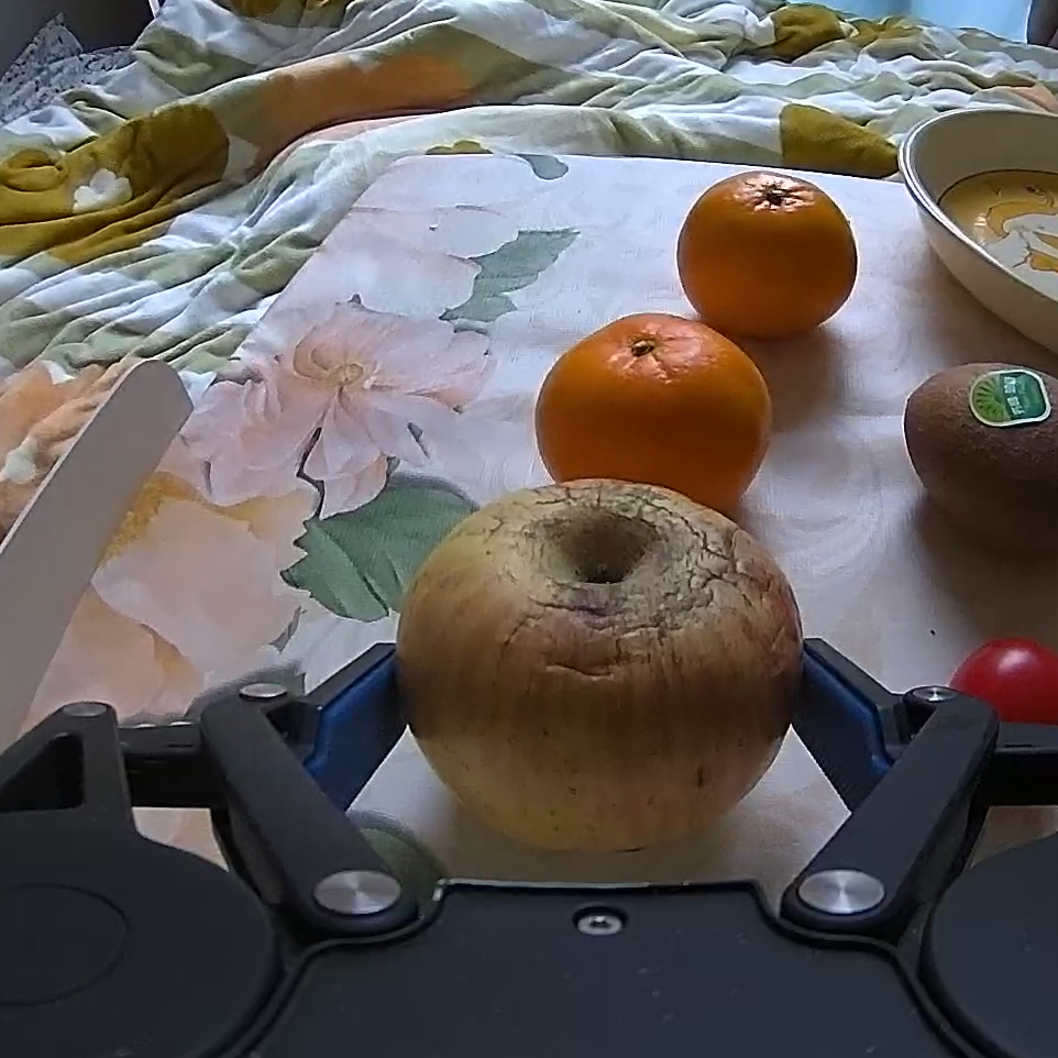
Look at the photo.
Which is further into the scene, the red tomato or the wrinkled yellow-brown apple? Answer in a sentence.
The red tomato is deeper.
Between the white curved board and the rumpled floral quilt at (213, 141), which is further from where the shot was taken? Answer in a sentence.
The rumpled floral quilt, it's more distant.
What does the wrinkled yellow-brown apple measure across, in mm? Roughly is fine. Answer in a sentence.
I'd say 63 millimetres.
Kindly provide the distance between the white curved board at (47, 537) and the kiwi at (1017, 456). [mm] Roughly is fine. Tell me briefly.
approx 243 millimetres
